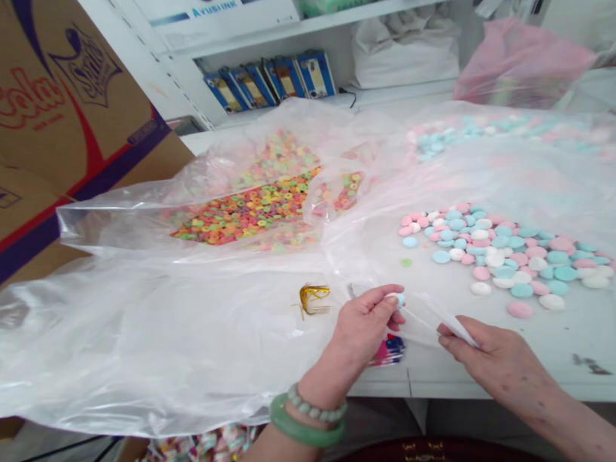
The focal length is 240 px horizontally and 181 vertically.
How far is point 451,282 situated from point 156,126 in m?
0.86

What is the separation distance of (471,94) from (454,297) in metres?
0.76

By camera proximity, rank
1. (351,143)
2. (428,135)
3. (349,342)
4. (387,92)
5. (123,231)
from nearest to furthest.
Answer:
(349,342)
(351,143)
(428,135)
(123,231)
(387,92)

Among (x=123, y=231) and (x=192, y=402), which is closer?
(x=192, y=402)

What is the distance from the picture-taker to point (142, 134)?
27.19 inches

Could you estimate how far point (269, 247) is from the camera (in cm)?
48.3

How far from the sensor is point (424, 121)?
470mm

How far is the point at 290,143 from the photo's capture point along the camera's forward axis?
0.54m

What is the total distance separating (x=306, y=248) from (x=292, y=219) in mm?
112

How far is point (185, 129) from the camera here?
4.539 feet

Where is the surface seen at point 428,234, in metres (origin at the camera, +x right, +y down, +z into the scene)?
(0.218, 0.009, 0.406)

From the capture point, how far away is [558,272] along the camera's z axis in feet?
0.92

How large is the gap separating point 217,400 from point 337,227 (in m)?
0.34

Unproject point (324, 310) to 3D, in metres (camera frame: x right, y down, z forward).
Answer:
(0.026, 0.163, 0.365)

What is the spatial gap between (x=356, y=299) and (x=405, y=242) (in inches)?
7.95

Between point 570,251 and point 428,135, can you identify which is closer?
point 570,251

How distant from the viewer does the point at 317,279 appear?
40.8 centimetres

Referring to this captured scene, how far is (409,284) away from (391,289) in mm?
80

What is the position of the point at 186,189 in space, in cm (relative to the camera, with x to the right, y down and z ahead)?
(-18.5, -8.5, 42.5)

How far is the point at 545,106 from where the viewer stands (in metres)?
0.58

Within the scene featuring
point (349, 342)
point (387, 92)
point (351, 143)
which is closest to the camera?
point (349, 342)

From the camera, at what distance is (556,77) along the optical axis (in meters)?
0.51

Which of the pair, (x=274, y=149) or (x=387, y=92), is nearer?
(x=274, y=149)
